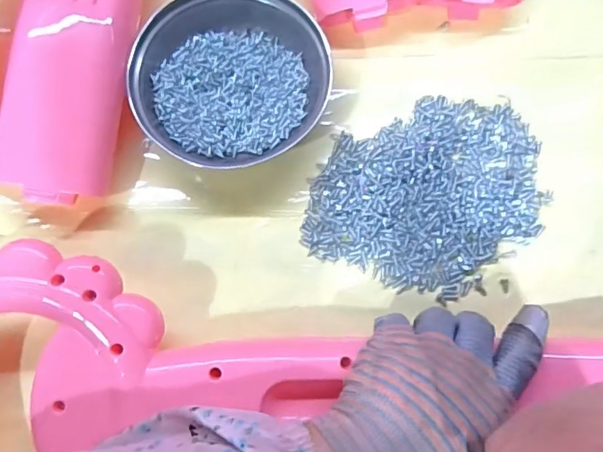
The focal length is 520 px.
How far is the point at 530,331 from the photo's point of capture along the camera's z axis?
0.305 meters

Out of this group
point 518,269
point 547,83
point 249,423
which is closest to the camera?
point 249,423

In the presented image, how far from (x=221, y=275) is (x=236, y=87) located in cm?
14.1

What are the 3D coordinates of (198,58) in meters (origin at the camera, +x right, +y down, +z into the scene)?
(-0.077, -0.124, 0.386)

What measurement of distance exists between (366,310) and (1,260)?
0.237m

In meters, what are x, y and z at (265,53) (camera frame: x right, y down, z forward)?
(-0.028, -0.129, 0.393)

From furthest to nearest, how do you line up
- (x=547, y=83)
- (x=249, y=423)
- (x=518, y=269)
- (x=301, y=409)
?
1. (x=547, y=83)
2. (x=518, y=269)
3. (x=301, y=409)
4. (x=249, y=423)

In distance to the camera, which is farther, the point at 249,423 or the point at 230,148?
the point at 230,148

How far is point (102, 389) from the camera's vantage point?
300mm

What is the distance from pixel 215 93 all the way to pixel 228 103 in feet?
0.041

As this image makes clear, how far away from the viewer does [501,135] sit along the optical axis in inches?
15.52

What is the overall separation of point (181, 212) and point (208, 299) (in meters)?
0.067

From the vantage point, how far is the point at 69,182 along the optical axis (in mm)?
344

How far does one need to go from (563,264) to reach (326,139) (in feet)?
0.621

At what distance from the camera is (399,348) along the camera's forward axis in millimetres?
290

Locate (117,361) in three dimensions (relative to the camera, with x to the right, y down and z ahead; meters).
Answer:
(-0.109, 0.080, 0.300)

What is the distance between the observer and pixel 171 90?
376 millimetres

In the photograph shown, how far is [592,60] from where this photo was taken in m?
0.419

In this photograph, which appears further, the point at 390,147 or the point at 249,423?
the point at 390,147

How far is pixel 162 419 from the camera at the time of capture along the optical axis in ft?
0.940

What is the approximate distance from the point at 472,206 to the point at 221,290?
0.613ft

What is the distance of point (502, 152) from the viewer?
391 mm

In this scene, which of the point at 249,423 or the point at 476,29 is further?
the point at 476,29
